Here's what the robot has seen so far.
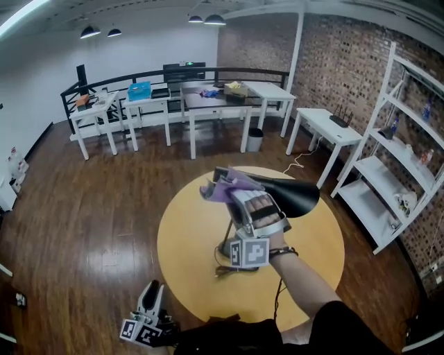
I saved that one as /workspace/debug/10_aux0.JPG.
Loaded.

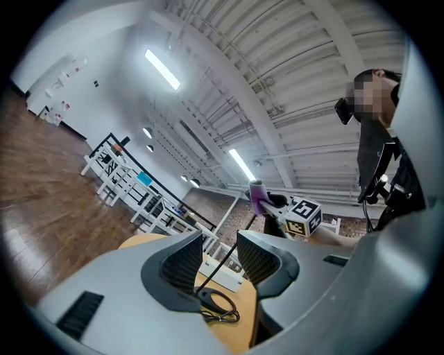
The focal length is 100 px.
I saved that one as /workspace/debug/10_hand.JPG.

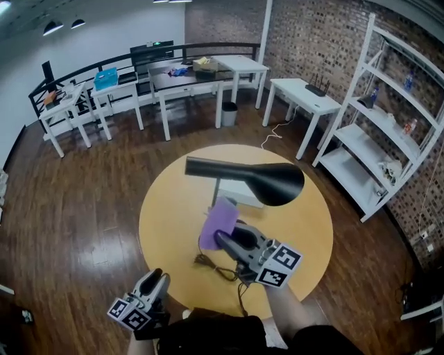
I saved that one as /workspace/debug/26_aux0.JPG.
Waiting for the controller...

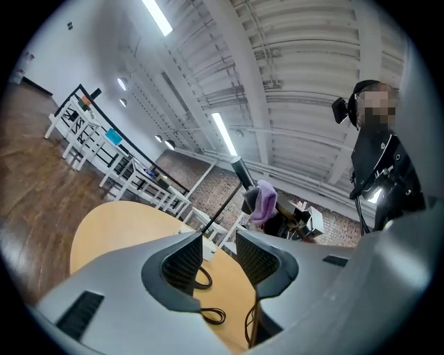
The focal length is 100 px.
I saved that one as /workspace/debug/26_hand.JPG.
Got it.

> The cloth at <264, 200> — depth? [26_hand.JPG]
Roughly 9.0 inches from the viewpoint.
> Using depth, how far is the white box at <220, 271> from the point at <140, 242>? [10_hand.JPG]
Looks like 16.9 inches.
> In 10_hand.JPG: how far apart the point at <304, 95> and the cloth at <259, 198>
~71.3 inches
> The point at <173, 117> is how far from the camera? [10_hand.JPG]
Maybe 131.9 inches.
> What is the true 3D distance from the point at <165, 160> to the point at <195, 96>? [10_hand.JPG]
Looks like 138.1 inches.
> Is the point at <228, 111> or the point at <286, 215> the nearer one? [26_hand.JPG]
I'd say the point at <286, 215>.
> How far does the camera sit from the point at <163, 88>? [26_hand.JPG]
The depth is 88.0 inches.
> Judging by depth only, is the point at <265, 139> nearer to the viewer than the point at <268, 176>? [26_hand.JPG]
yep
